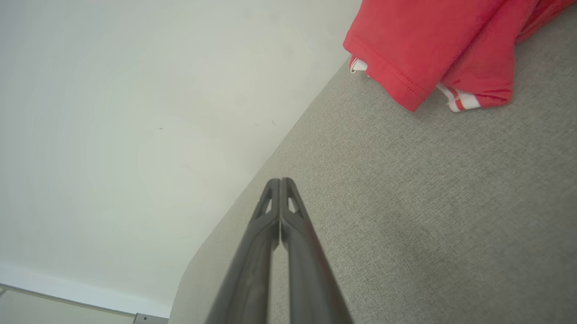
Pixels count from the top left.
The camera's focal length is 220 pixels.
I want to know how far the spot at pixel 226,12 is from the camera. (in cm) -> 47.5 cm
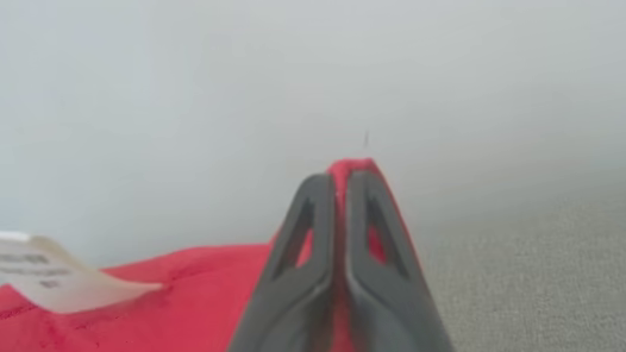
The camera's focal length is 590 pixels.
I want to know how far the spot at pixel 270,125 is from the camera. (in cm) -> 56.2 cm
